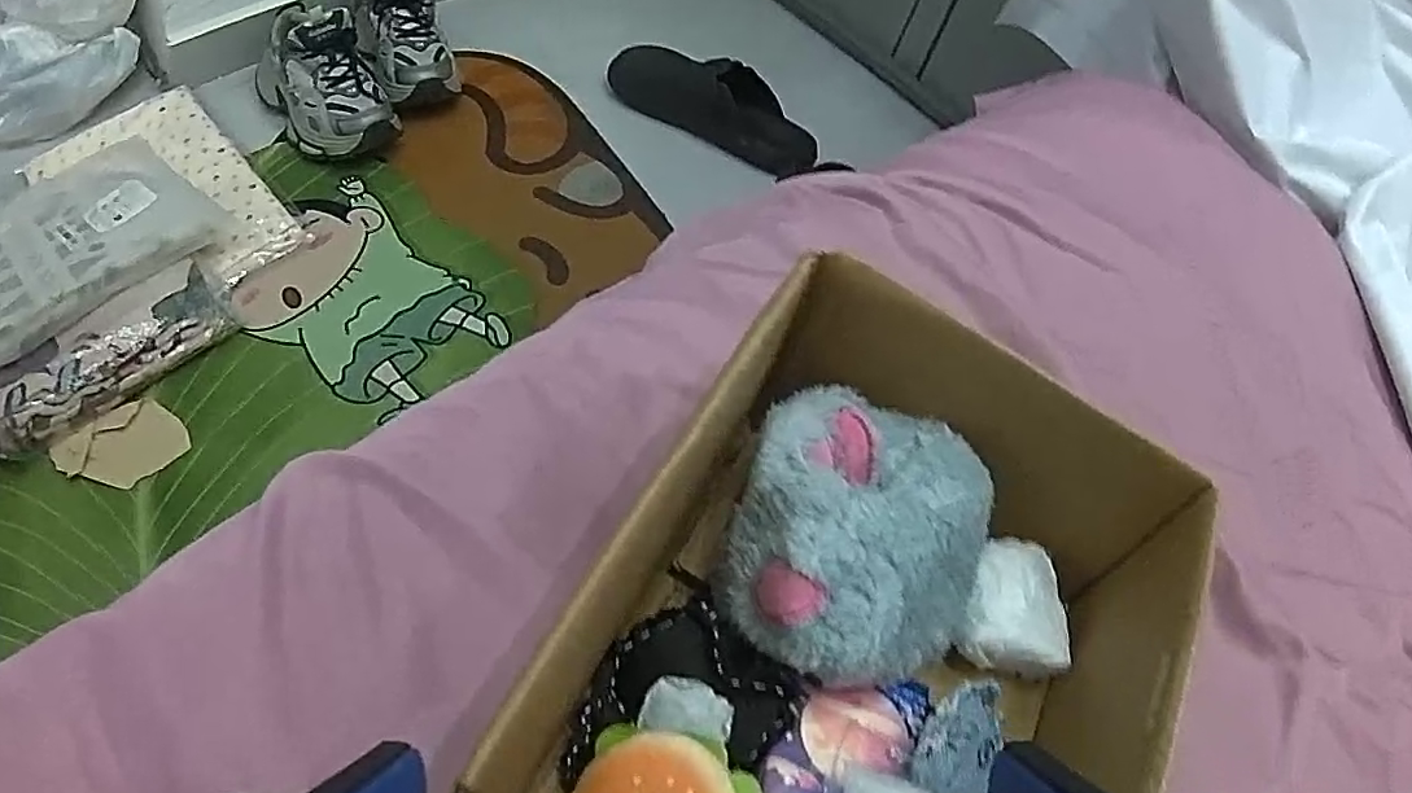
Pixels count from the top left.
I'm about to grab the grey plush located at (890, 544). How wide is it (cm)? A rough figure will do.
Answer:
around 7cm
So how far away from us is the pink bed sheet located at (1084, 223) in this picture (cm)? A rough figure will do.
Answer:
around 48cm
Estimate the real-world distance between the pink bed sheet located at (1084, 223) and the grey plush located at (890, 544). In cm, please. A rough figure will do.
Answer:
around 31cm
